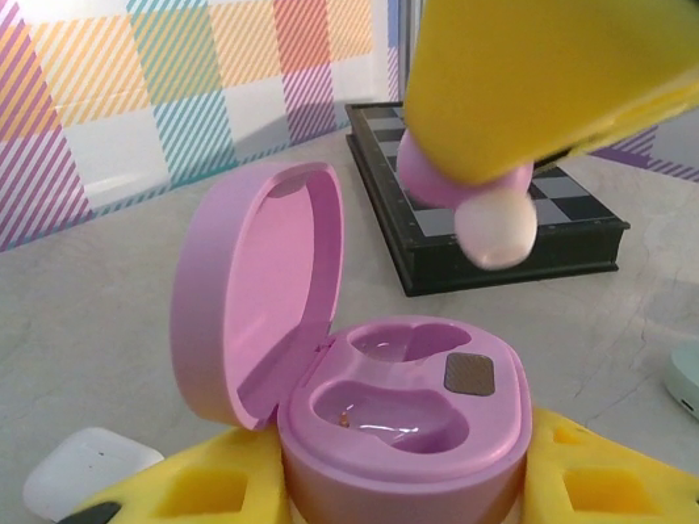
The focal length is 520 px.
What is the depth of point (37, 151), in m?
0.462
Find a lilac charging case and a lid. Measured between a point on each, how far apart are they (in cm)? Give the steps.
Lilac charging case: pixel (402, 415), depth ~ 7.9 cm
Lid: pixel (256, 283), depth ~ 9.0 cm
Difference in the image plane ~ 3.2 cm
Depth difference = 9.0 - 7.9 = 1.1 cm
Distance = sqrt(difference in the image plane**2 + depth difference**2) = sqrt(3.2**2 + 1.1**2) = 3.4 cm
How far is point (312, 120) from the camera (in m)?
0.719
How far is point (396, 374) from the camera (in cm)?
8.6
